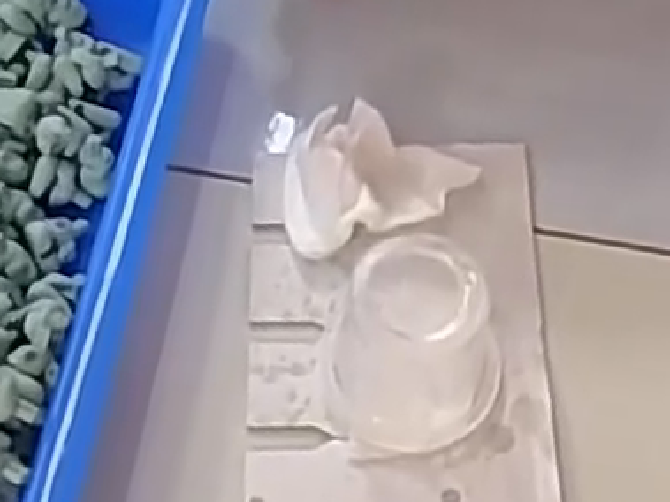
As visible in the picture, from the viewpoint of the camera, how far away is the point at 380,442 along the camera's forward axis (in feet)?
0.83

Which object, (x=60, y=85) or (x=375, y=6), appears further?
(x=375, y=6)

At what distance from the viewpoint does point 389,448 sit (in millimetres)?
252

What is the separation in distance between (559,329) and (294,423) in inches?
2.47

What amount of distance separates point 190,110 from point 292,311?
62mm

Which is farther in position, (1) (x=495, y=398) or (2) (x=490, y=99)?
(2) (x=490, y=99)

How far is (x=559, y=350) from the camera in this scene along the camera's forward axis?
10.55 inches

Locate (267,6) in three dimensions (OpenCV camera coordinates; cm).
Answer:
(-1.7, -6.3, 31.0)

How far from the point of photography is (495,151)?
29.0 centimetres

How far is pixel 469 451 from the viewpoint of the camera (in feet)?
0.83

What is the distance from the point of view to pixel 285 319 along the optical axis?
0.27 meters

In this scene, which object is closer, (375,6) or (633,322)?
(633,322)

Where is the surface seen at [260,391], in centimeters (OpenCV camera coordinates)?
(-1.6, 3.0, 26.1)

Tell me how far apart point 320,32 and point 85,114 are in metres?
0.07

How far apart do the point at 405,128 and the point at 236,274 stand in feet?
0.18

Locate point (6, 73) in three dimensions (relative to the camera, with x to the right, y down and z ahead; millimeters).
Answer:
(-79, -43, 287)

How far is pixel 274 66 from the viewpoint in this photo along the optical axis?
0.30m

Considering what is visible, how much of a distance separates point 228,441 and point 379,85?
0.10 metres

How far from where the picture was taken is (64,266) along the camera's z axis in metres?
0.27

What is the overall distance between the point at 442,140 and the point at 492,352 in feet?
0.19

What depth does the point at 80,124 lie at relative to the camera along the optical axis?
275 millimetres
